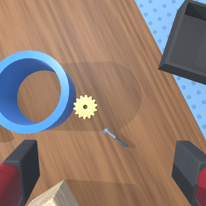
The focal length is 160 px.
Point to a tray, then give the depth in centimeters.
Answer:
(201, 45), 22.5 centimeters

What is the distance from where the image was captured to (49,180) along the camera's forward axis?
0.692 ft

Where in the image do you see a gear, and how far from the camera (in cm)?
(81, 107), 19.8 cm

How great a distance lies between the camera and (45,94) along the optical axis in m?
0.221

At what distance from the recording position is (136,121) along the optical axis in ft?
0.716

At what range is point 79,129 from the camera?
217mm

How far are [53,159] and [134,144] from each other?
113mm

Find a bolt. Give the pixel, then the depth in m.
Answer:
[114,137], 0.209 m

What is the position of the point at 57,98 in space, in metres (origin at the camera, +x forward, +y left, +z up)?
(0.220, 0.064, 0.007)

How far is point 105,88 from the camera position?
22.2cm

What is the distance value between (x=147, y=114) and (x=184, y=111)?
0.050 metres

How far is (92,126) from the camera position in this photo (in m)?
0.218

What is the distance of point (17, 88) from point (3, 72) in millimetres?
44

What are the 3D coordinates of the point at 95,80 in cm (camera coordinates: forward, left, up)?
(22.3, 1.1, 3.1)

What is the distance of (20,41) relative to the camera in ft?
0.746

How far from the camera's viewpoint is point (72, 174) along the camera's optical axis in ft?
0.695
